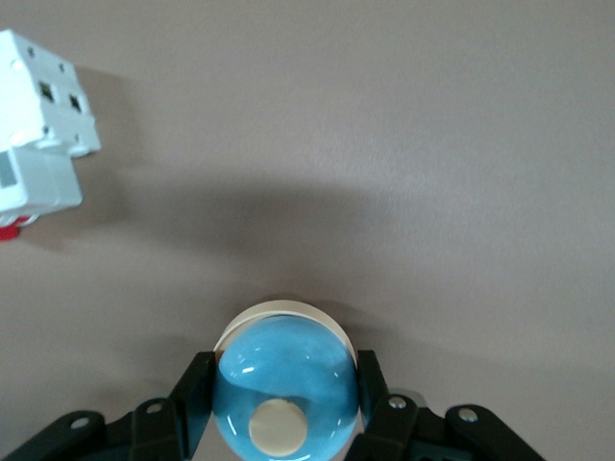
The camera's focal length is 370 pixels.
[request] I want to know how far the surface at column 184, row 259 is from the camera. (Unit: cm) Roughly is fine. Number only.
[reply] 18
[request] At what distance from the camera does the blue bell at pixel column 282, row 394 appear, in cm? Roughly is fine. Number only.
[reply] 12
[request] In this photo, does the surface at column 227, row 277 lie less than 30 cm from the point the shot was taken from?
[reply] yes
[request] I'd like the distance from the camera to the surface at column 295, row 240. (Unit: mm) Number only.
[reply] 178
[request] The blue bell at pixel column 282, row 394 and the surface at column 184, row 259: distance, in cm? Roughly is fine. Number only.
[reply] 9
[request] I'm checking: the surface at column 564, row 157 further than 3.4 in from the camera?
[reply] yes
